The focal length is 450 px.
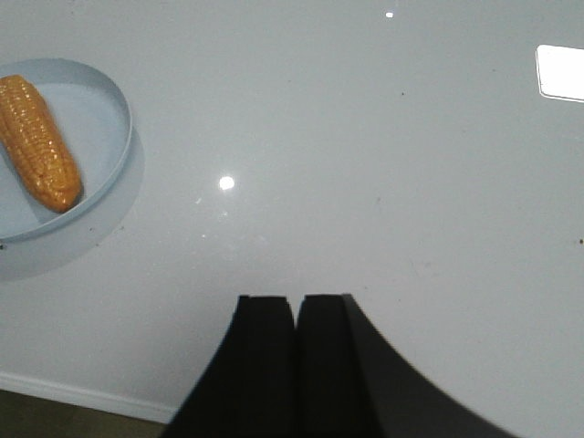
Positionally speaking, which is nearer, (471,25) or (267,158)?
(267,158)

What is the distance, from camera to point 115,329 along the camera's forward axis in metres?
0.309

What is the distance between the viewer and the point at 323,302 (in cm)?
10.6

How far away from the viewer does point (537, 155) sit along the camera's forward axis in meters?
0.379

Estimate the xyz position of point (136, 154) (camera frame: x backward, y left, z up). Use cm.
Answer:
(-38.1, 12.9, 4.5)

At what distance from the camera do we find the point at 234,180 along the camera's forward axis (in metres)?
0.368

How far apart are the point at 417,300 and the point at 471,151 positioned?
0.143m

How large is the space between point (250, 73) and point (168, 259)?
0.649 ft

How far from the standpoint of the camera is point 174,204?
1.170 feet

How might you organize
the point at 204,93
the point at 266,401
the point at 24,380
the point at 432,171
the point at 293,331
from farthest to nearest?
1. the point at 204,93
2. the point at 432,171
3. the point at 24,380
4. the point at 293,331
5. the point at 266,401

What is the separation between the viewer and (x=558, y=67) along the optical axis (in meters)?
0.429

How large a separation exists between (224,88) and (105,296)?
8.33 inches

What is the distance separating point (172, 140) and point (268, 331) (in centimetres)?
32.1

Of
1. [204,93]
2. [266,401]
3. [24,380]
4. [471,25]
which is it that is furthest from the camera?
[471,25]

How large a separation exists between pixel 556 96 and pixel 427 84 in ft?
0.376

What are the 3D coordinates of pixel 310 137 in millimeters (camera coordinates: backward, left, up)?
(-390, -19, 62)

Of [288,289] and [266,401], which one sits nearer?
[266,401]

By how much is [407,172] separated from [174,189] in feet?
0.626

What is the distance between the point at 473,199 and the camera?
35.8 cm

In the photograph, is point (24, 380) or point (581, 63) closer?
point (24, 380)

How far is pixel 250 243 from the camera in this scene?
1.116 ft

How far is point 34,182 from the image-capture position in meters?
0.327

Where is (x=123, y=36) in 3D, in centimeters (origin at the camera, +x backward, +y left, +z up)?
(-45.3, 16.5, 17.1)
